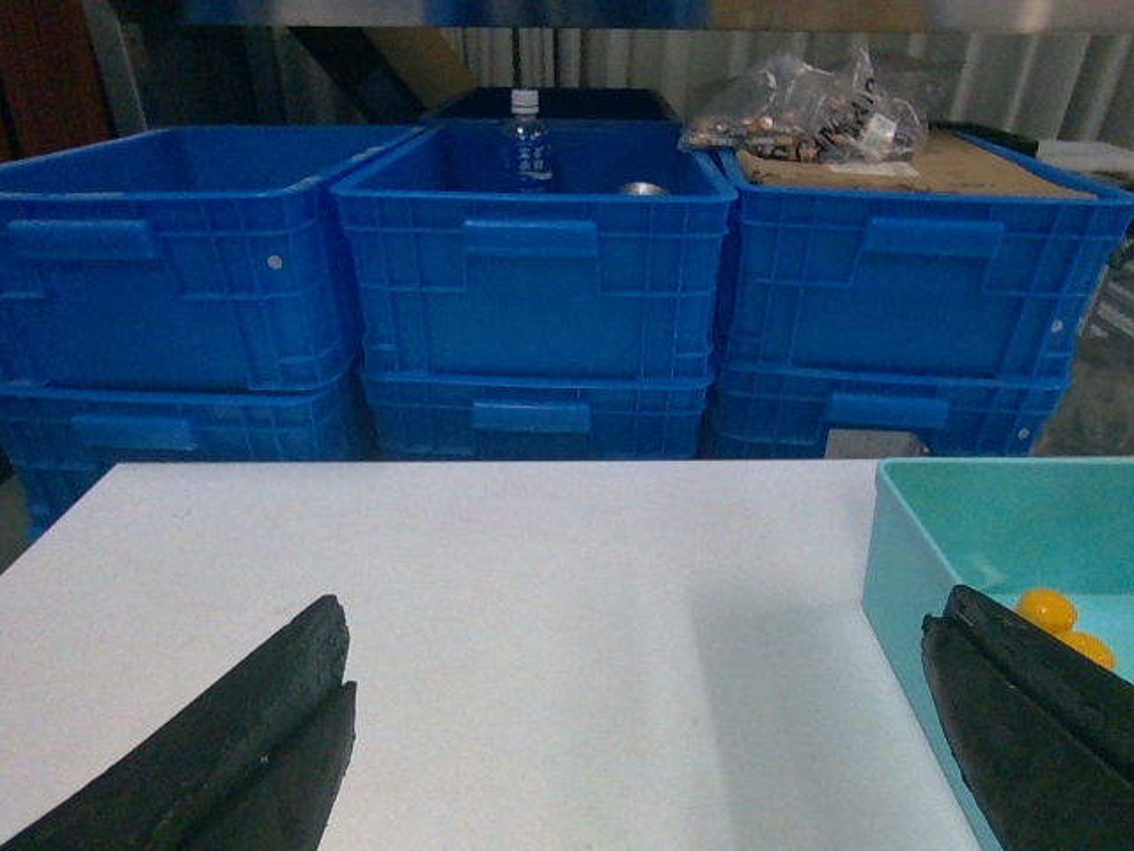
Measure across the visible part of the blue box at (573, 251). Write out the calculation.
Actual size ≈ 29.1 cm
Opposite edges: (352, 249), (717, 253)
Apparent size = √((717 − 352)² + (253 − 249)²) = 365 px
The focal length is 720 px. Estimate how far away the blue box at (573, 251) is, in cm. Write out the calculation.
Depth = focal length × actual size ÷ apparent size = 720 × 29.1 ÷ 365 = 57.4 cm
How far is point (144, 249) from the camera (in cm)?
52.5
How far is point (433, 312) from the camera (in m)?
0.60
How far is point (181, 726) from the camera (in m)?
0.08
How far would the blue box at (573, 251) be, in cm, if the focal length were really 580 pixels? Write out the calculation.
Depth = focal length × actual size ÷ apparent size = 580 × 29.1 ÷ 365 = 46.2 cm
